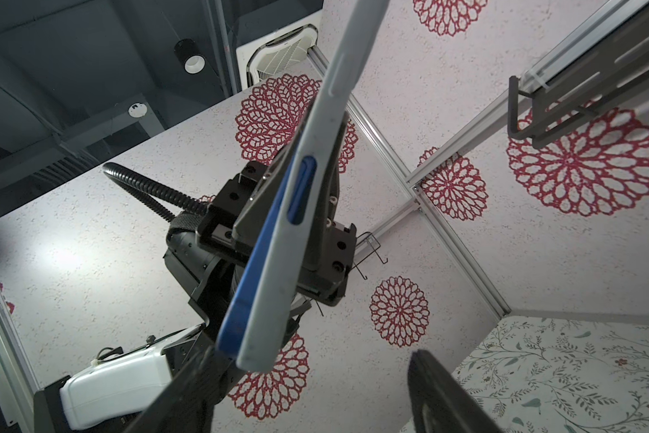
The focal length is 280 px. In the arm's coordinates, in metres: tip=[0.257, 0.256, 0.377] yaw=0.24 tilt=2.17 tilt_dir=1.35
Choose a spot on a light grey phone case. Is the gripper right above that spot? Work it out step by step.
Light grey phone case: at (286, 243)
Going straight down, the gripper lands: below the picture
Offset right in the picture ≈ 0.014 m
Offset up in the picture ≈ -0.020 m, ignoring height (the point only appears above the landing spot because of the viewpoint)
Picture right, in the arm's axes = (cos(yaw), sin(yaw)) = (cos(0.24), sin(0.24)) = (0.971, 0.238)
Picture up, in the arm's axes = (-sin(yaw), cos(yaw)) = (-0.238, 0.971)
Move = offset right × picture right + offset up × picture up = 0.014 × (0.971, 0.238) + (-0.020) × (-0.238, 0.971) = (0.018, -0.016) m
Target = tip + move = (0.257, 0.256) + (0.018, -0.016) = (0.275, 0.240) m
Distance to move = √(0.018² + (-0.016)²) = 0.024 m
Lined up (within 0.02 m)? 0.024 ≥ 0.02, so no
